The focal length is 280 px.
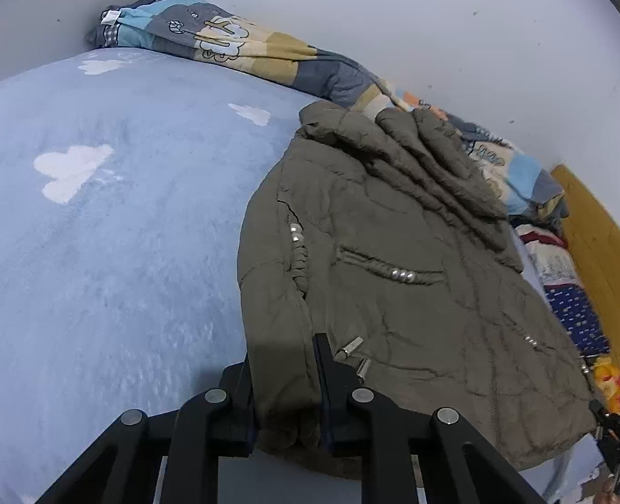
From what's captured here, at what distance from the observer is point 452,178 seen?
38.9cm

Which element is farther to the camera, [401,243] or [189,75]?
[189,75]

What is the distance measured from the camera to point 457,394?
0.176 meters

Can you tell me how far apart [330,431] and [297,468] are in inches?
4.20

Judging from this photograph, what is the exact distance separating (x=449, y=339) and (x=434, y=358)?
0.115 ft

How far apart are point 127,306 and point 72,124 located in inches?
11.07

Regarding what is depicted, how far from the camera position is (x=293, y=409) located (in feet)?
0.270

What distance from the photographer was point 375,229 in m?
0.268

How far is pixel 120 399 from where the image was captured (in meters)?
0.112

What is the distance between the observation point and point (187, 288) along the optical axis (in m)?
0.178

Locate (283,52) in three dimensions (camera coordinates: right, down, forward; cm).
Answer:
(-5.5, -50.9, 57.4)

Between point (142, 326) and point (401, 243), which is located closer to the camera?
point (142, 326)

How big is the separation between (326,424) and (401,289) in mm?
176

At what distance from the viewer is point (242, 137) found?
0.348 meters

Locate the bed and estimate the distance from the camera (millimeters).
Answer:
(88, 248), 157 millimeters

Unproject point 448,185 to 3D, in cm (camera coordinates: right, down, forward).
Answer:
(21.7, -10.6, 38.9)

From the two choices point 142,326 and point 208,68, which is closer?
point 142,326

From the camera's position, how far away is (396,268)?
240 mm
